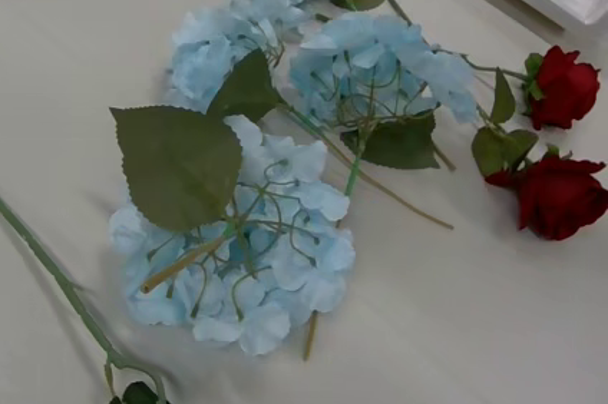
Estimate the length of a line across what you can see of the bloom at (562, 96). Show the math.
True size: about 8.4 cm
Opposite edges: (562, 50), (562, 128)
Apparent size = 128 - 50 = 78 px
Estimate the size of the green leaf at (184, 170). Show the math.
True size: about 8.3 cm
Opposite edges: (172, 107), (195, 227)
Apparent size = sqrt((195 - 172)^2 + (227 - 107)^2) = 122 px
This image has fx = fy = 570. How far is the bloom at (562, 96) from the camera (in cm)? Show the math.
Distance from the camera = focal length * true size / apparent size = 570 * 8.4 / 78 = 61.4 cm
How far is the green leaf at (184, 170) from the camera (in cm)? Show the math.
Distance from the camera = focal length * true size / apparent size = 570 * 8.3 / 122 = 38.8 cm
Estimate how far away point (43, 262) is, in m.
0.384
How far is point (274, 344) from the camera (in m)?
0.377
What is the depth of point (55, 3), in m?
0.526
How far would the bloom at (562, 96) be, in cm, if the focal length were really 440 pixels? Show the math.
Distance from the camera = focal length * true size / apparent size = 440 * 8.4 / 78 = 47.4 cm
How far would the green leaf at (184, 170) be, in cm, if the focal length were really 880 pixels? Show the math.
Distance from the camera = focal length * true size / apparent size = 880 * 8.3 / 122 = 59.9 cm
